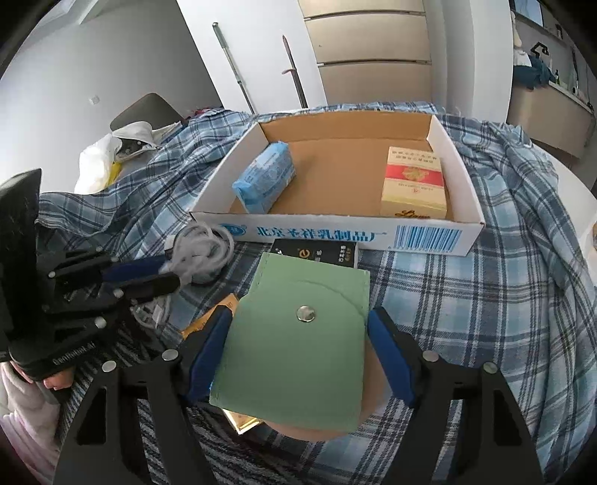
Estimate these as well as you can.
Prompt: The black box located at (317, 254) or the green snap pouch located at (299, 336): which one is nearer the camera?
Response: Closer: the green snap pouch

Prompt: Determine the distance from the blue tissue pack located at (265, 177) to the point at (187, 93). Measure in metres. No need to be exact.
Response: approx 3.33 m

Prompt: Which is nearer to us in this shot, the yellow-red carton located at (414, 183) or the point at (312, 341)?
Response: Closer: the point at (312, 341)

Prompt: How much distance separates the camera from the blue tissue pack located at (265, 177) (metres)? No need to be exact.
Response: Around 0.21 m.

Prompt: How far does the camera sit from the point at (276, 85) (metres)? No need to be exact.
Response: Somewhere near 1.34 m.

